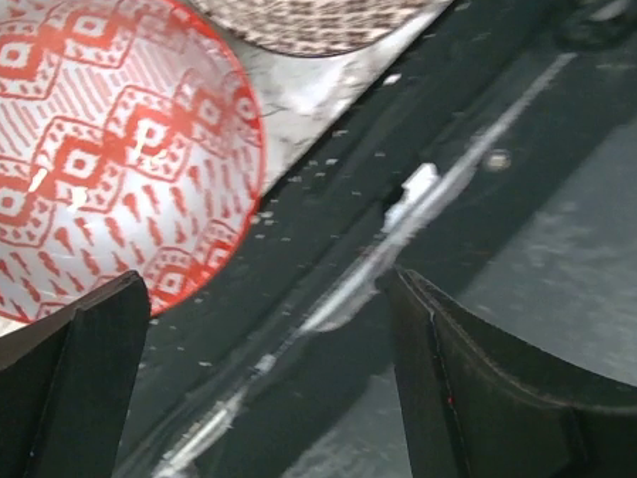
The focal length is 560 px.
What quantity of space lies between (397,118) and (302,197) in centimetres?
6.0

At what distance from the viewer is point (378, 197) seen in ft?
0.922

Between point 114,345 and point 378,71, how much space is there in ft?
0.610

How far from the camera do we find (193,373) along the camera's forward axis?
11.04 inches

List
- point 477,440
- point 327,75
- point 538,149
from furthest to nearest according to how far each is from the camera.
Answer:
point 538,149 → point 327,75 → point 477,440

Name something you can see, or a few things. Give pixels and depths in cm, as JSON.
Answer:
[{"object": "red patterned bowl", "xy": [68, 142], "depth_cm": 21.3}]

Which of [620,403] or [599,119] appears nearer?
[620,403]

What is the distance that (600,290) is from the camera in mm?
358

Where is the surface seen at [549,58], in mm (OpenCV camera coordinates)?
(118, -92, 285)

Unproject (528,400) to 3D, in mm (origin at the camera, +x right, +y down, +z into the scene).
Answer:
(25, 19, 67)

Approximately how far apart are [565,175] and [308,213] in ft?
0.495

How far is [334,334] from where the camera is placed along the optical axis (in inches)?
11.81

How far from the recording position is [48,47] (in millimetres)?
191

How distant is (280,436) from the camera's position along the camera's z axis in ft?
1.025

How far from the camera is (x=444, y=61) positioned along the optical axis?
0.875 ft

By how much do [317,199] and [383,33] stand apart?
9.9 centimetres

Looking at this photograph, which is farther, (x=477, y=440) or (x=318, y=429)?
(x=318, y=429)

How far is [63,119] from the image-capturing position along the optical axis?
0.688 ft
